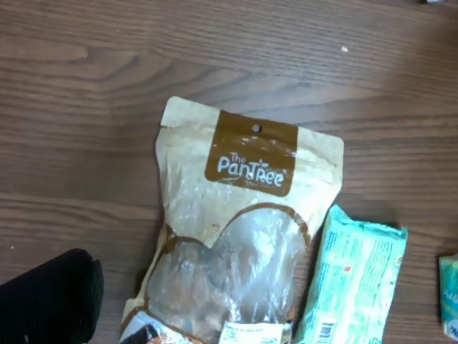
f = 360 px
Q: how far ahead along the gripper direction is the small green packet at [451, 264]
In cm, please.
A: I'd say 18.1 cm.
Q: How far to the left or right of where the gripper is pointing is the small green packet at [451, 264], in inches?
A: 6.6 in right.
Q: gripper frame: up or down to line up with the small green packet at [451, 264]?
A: Move down.
